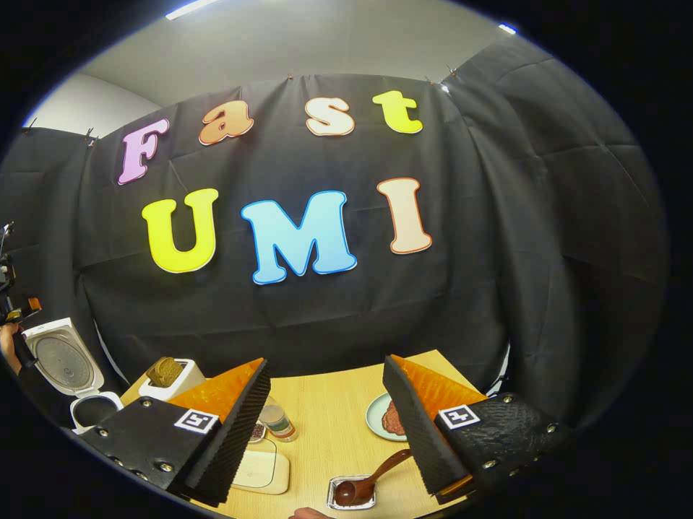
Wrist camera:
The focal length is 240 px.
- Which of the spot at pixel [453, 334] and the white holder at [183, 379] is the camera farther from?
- the spot at pixel [453, 334]
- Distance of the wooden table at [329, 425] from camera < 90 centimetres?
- yes
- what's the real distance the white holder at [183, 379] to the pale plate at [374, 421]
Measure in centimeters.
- 48.5 centimetres
